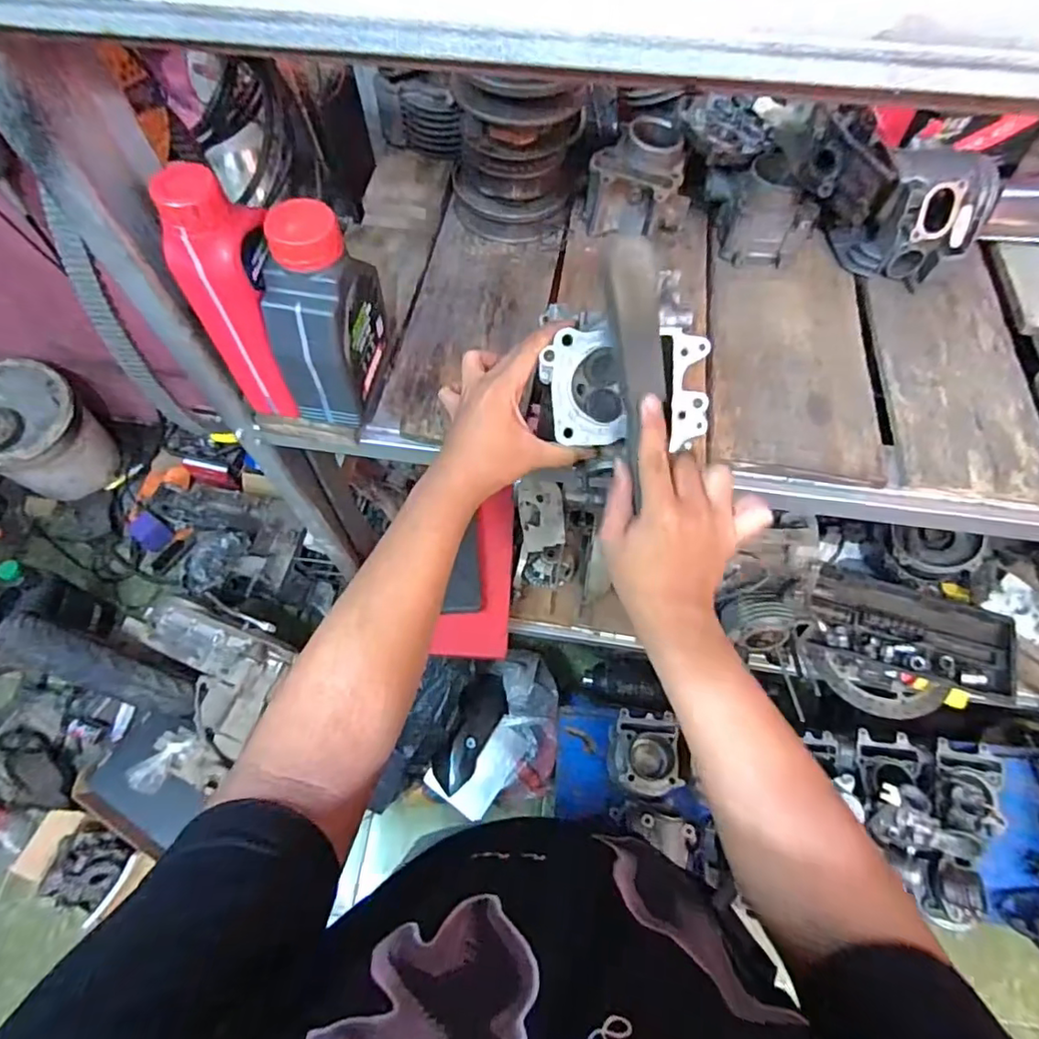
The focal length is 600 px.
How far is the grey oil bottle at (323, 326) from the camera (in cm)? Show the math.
Edges: (301, 198), (347, 426)
Physical size ≈ 20.3 cm
Size in the image = √((347 - 301)² + (426 - 198)²) = 233 px
Distance from the camera = focal length × physical size / size in the image = 600 × 20.3 / 233 = 52.3 cm
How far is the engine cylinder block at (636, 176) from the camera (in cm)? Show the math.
Edges: (642, 114), (642, 235)
Physical size ≈ 14.2 cm
Size in the image = 235 - 114 = 121 px
Distance from the camera = focal length × physical size / size in the image = 600 × 14.2 / 121 = 70.4 cm
